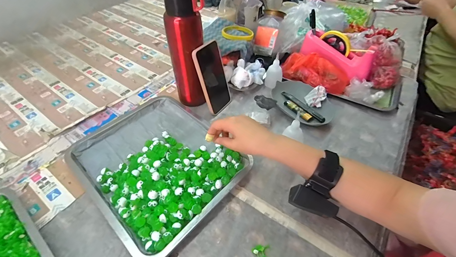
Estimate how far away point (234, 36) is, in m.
0.647
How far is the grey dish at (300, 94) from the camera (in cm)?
56.4
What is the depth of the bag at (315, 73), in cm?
60.1
